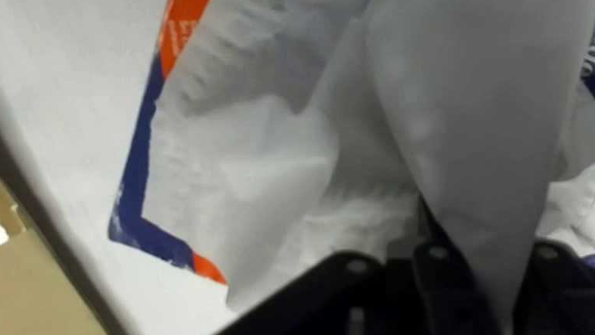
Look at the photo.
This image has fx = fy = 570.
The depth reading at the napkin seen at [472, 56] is 14.0 cm.
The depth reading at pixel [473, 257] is 12.9 cm.
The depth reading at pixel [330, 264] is 12.1 cm.
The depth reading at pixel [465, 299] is 10.0 cm.
